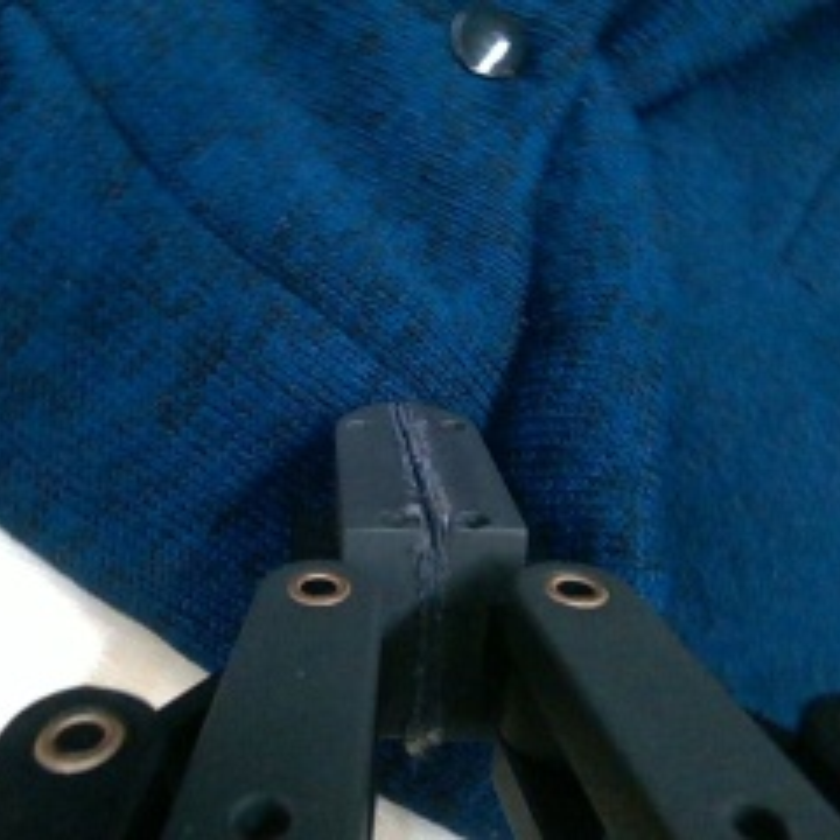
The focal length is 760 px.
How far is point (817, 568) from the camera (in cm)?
12.3
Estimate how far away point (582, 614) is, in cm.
7.0
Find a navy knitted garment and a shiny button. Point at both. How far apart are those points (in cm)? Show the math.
Navy knitted garment: at (138, 232), depth ~ 12.1 cm
Shiny button: at (488, 43), depth ~ 13.7 cm
Gap across the image ~ 7.0 cm
Depth gap = 13.7 - 12.1 = 1.6 cm
Straight-line distance = sqrt(gap across the image**2 + depth gap**2) = sqrt(7.0**2 + 1.6**2) = 7.2 cm
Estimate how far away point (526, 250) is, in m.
0.114
